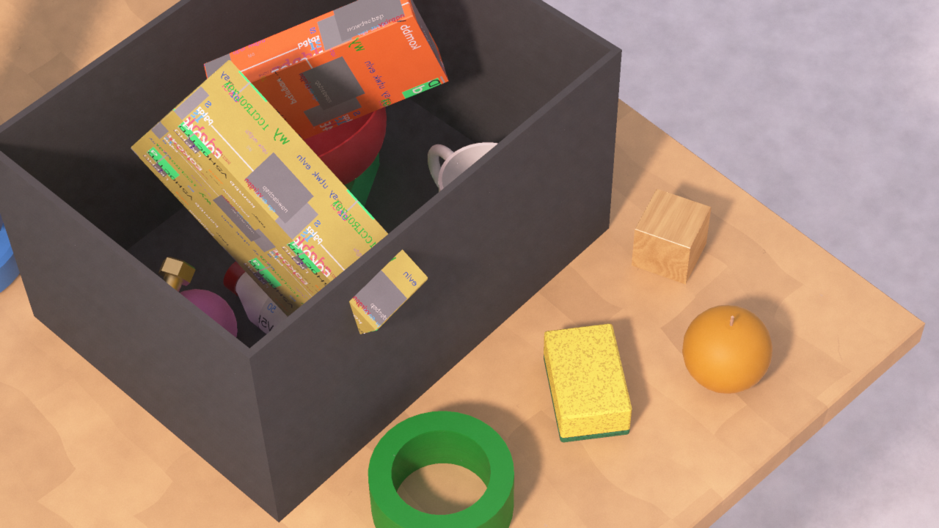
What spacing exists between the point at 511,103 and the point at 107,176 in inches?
13.73

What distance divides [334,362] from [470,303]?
0.538ft

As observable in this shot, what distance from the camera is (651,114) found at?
2.853 metres

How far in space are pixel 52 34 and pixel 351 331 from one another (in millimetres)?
590

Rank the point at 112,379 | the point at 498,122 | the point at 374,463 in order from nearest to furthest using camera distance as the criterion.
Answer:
the point at 374,463 < the point at 112,379 < the point at 498,122

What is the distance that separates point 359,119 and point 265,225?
270 mm

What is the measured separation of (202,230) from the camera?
163.1cm

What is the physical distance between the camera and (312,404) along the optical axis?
1.385 metres

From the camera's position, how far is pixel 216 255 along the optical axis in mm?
1614

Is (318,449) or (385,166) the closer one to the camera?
(318,449)

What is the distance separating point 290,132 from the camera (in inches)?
52.76

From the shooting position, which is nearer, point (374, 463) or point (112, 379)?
point (374, 463)

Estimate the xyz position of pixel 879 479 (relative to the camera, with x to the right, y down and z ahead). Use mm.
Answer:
(537, 283, 2443)

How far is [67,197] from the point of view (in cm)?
151.7

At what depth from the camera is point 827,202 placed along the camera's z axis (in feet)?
8.990

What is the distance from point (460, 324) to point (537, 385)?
0.084 m

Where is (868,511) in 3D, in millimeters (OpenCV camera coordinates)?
(517, 321, 2414)

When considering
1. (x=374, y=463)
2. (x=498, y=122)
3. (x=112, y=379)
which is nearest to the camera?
(x=374, y=463)

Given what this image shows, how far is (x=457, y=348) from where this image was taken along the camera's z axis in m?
1.527

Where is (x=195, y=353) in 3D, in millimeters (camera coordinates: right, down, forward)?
(-199, 65, 1349)

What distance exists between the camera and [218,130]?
1.322 metres

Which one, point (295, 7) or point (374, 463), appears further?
point (295, 7)

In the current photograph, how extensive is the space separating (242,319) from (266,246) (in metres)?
0.193
